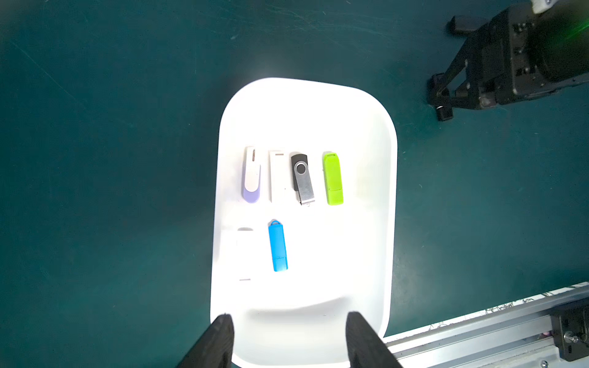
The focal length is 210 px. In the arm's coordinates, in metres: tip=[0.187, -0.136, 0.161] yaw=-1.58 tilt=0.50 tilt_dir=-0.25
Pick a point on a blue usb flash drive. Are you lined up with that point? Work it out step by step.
Blue usb flash drive: pixel (275, 229)
Spot straight below the gripper: (275, 241)
Gap right in the picture ≈ -0.001 m
Gap up in the picture ≈ 0.013 m
Picture right, in the arm's axes = (cos(yaw), sin(yaw)) = (cos(-1.58), sin(-1.58)) = (-0.009, -1.000)
Picture up, in the arm's axes = (-sin(yaw), cos(yaw)) = (1.000, -0.009)
Move = gap right × picture right + gap up × picture up = -0.001 × (-0.009, -1.000) + 0.013 × (1.000, -0.009) = (0.013, 0.001) m
Goal = tip + move = (0.187, -0.136) + (0.013, 0.001) = (0.200, -0.135) m
Distance to move = √(0.013² + 0.001²) = 0.013 m
Lined up (within 0.02 m)? 0.013 < 0.02, so yes
